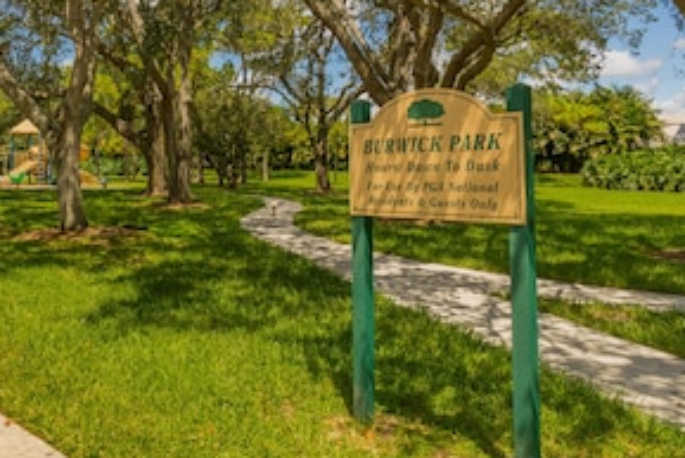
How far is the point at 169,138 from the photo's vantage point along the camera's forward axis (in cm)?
2061

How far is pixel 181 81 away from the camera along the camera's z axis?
19718mm

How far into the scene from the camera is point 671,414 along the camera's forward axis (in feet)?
17.2

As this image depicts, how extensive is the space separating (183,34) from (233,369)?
14.6m

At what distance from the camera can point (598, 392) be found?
5.50 m

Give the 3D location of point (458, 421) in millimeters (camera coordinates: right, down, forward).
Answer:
(702, 1229, 4834)

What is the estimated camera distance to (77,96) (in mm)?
12200

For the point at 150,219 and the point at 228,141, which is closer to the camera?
the point at 150,219

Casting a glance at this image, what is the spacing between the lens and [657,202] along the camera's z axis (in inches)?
1011

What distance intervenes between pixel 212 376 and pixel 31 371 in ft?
4.71

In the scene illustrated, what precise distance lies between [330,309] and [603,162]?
33.7 m

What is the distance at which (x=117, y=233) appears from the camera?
12544mm

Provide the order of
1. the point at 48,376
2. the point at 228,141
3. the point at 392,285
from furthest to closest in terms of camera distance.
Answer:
1. the point at 228,141
2. the point at 392,285
3. the point at 48,376

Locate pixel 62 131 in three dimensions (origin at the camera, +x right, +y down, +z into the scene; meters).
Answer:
(-5.51, -1.89, 12.30)

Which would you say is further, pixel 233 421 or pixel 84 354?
pixel 84 354

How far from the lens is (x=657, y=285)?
31.4ft

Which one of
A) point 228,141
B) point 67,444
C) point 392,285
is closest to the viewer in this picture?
point 67,444

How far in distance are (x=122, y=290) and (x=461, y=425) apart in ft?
15.5

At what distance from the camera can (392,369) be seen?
18.9ft

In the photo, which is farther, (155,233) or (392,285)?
(155,233)

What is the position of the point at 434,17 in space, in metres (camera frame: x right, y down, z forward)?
(1.68, -4.06, 12.94)

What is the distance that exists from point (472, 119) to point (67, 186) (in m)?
10.3

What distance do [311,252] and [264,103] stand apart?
23.6 metres
